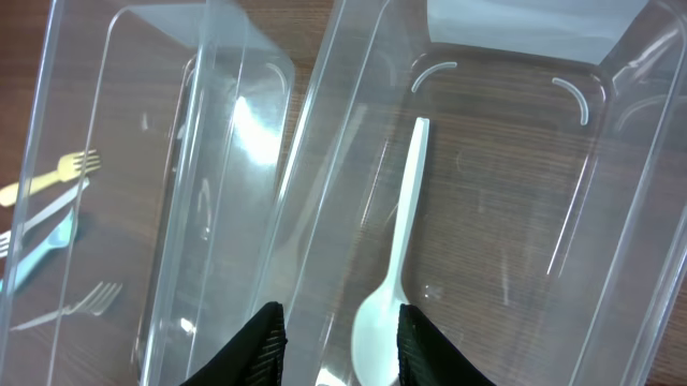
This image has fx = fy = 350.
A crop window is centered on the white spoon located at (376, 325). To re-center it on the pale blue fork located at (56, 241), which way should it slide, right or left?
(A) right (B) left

(B)

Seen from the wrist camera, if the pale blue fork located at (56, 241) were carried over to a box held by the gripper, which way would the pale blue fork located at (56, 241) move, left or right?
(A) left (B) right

(B)

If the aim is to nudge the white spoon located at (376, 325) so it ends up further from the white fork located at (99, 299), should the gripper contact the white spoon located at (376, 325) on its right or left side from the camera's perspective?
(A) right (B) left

(B)

